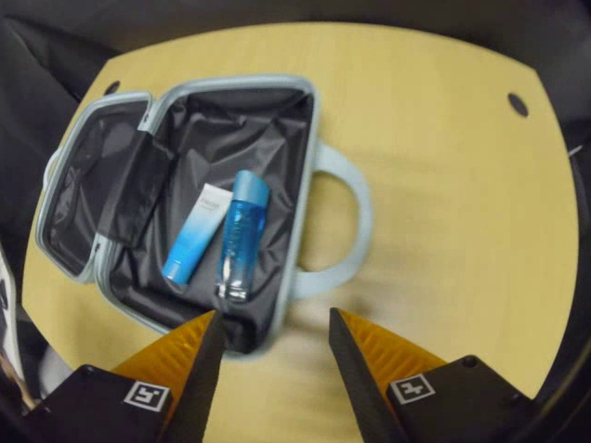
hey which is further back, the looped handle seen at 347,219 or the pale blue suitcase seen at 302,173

the looped handle

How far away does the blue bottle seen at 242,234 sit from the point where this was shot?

about 29.0 centimeters

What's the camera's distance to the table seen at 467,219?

about 31.9 centimeters

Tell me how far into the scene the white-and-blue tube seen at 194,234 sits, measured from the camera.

about 31.9 centimeters

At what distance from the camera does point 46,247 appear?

about 35.3 centimeters

